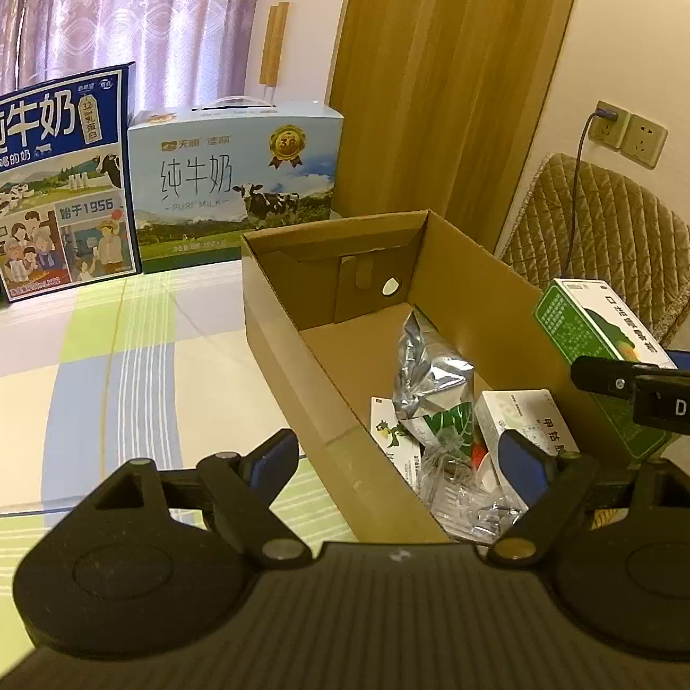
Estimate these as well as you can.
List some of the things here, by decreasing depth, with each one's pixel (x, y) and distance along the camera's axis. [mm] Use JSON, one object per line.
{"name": "white wall socket", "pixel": [610, 133], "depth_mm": 639}
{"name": "white wall socket", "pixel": [644, 140], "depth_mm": 581}
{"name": "open cardboard box", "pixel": [327, 304], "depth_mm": 423}
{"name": "blue milk carton box", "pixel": [203, 178], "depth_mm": 410}
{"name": "silver foil bag", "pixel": [433, 395], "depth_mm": 308}

